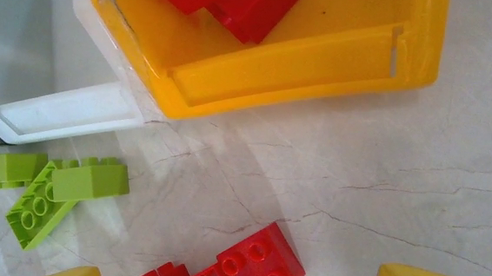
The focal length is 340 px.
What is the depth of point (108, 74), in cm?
22.5
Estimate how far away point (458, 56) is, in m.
0.15
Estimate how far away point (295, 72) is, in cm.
14.0
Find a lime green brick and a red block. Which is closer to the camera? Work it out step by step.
Lime green brick: pixel (100, 179), depth: about 19.9 cm
Red block: pixel (262, 268), depth: about 16.6 cm
Compare the depths: 16.6 < 19.9
Answer: red block
